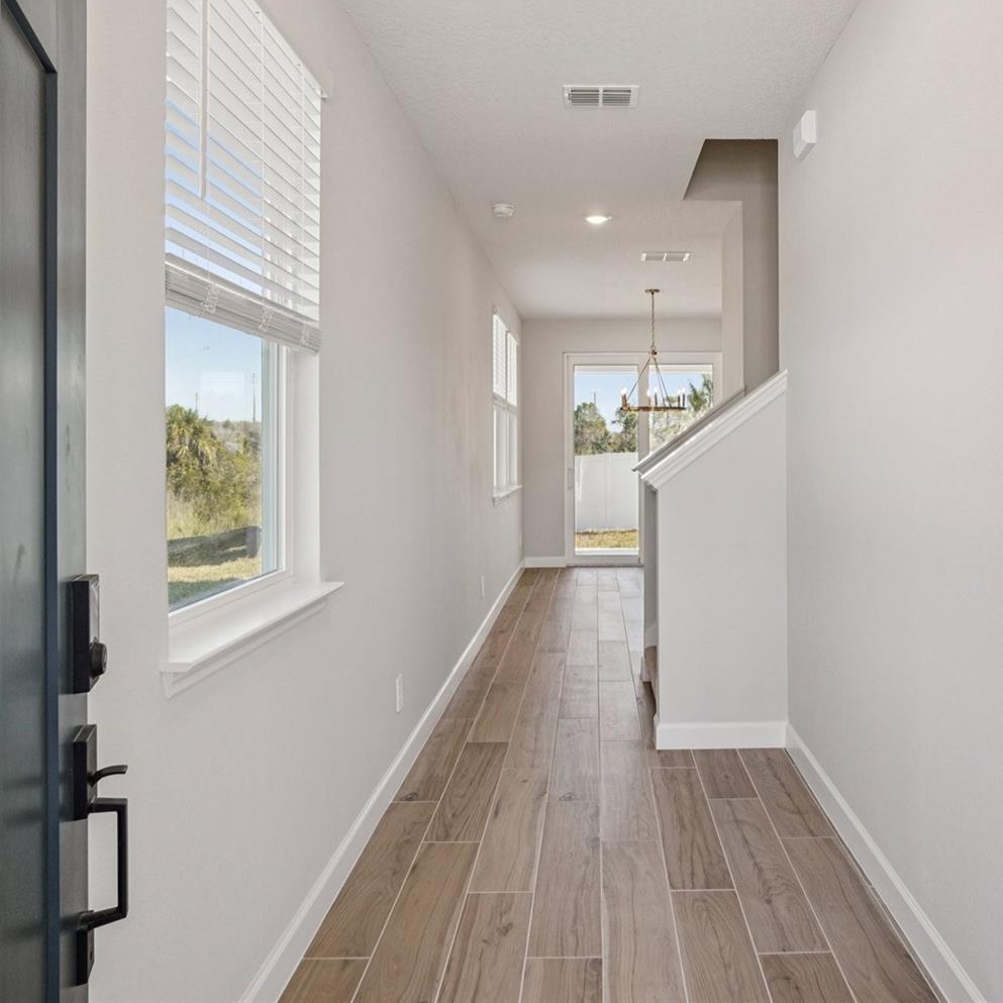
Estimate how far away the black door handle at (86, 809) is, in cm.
111.2
